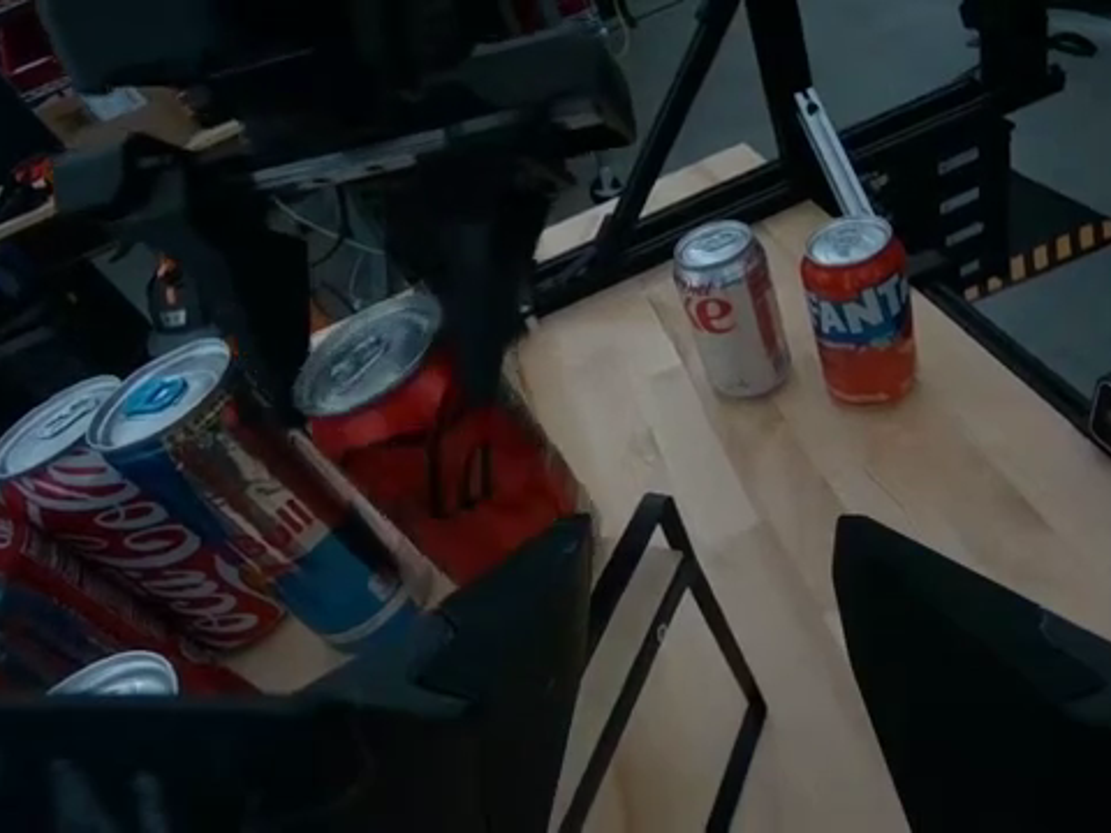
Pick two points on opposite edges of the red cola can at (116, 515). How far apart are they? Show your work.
Actual size ≈ 11.9 cm
Opposite edges: (39, 408), (211, 647)
Apparent size = √((211 - 39)² + (647 - 408)²) = 294 px
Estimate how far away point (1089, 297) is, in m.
1.714
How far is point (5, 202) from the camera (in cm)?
254.6
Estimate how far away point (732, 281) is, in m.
0.498
